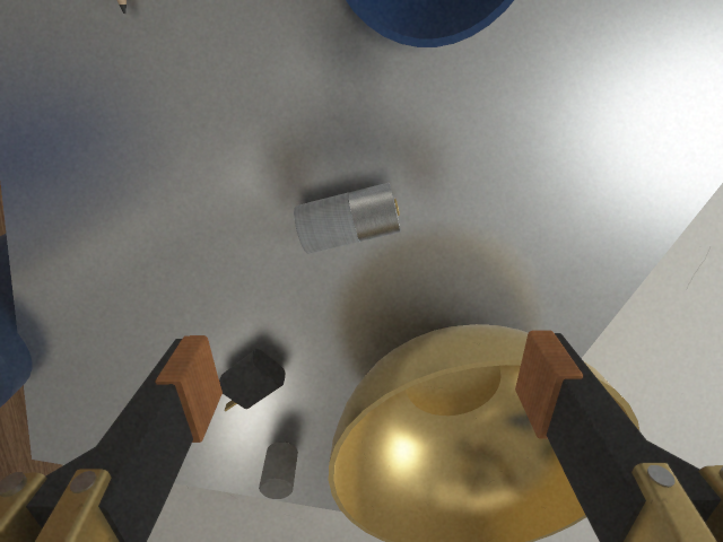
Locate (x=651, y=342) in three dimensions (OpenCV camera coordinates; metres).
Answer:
(0.197, 0.049, 0.265)

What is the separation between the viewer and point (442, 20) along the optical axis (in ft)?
0.53

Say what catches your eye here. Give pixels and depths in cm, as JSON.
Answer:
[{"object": "cylinder", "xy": [279, 470], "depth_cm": 28.4}, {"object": "battery", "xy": [347, 218], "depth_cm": 18.8}, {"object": "charger", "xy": [251, 379], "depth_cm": 24.9}, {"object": "bowl", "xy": [451, 445], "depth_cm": 29.1}]

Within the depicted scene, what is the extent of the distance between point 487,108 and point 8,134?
23.4cm

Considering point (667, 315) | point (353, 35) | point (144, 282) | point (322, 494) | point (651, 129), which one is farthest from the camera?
point (322, 494)

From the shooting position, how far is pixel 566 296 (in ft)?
0.80

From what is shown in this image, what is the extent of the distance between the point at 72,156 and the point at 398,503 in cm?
28.4

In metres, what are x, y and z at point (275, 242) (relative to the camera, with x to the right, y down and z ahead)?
(-0.049, -0.016, 0.221)

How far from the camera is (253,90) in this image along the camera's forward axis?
0.18 m

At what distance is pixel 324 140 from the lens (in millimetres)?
194

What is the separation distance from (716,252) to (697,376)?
10.6 cm

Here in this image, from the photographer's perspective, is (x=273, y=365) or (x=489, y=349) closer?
(x=489, y=349)

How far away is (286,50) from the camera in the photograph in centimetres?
17.5

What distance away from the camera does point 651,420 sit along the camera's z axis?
0.997ft

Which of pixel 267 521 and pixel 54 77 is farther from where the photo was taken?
pixel 267 521

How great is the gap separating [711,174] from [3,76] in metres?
0.35

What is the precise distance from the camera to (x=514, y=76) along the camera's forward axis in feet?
0.60

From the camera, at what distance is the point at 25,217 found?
0.21m
